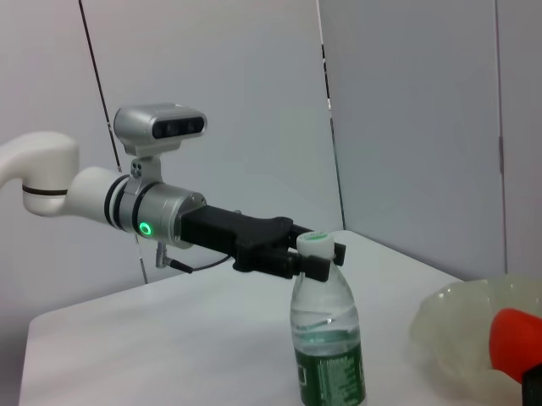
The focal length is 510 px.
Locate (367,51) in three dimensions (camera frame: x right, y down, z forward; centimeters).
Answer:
(14.7, -24.7, 83.0)

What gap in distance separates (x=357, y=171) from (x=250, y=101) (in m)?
0.237

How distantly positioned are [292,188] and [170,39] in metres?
0.348

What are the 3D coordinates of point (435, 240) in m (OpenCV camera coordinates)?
(0.245, 0.056, 0.795)

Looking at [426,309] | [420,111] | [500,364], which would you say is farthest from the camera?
[420,111]

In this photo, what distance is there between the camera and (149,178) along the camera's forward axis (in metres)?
0.496

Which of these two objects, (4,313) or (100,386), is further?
(4,313)

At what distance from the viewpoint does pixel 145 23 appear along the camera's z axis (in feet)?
2.766

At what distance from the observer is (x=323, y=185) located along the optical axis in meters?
1.016

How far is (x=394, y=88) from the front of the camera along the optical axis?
791 millimetres

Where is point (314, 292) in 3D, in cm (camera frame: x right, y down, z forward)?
(3.3, 7.6, 44.2)

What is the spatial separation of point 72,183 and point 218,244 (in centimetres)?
16.8

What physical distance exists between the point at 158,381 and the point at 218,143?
0.450 meters

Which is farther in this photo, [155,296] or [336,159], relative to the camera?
[336,159]

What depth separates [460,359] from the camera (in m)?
0.549

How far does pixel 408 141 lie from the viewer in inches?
31.18

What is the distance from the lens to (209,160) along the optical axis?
929 millimetres

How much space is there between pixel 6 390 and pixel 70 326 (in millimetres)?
211

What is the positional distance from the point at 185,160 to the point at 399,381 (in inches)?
21.25

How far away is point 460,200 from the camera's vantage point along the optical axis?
0.720 metres

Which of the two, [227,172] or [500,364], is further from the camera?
[227,172]

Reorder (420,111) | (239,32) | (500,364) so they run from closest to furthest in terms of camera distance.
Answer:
(500,364)
(420,111)
(239,32)

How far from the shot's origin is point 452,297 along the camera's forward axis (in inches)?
23.66
